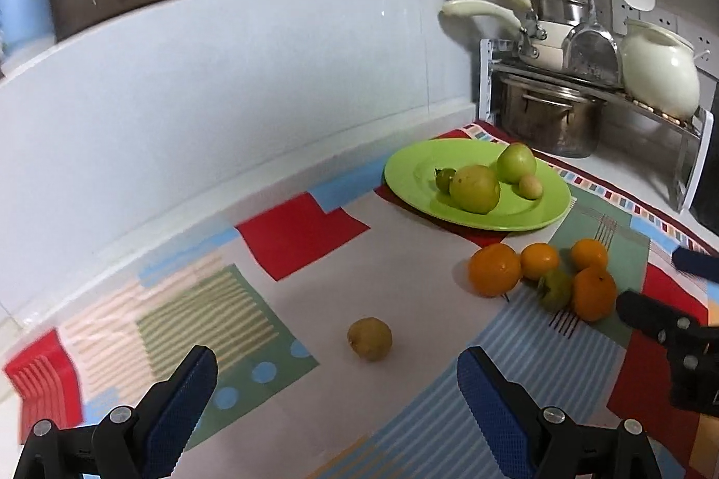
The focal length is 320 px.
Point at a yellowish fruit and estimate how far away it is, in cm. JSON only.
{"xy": [370, 336], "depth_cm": 18.8}
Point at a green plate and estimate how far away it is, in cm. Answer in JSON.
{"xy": [411, 170], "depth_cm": 36.1}
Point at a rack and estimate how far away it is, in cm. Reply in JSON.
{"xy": [497, 55], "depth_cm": 41.2}
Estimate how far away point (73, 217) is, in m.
0.205
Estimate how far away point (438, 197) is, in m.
0.318
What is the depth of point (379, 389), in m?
0.181
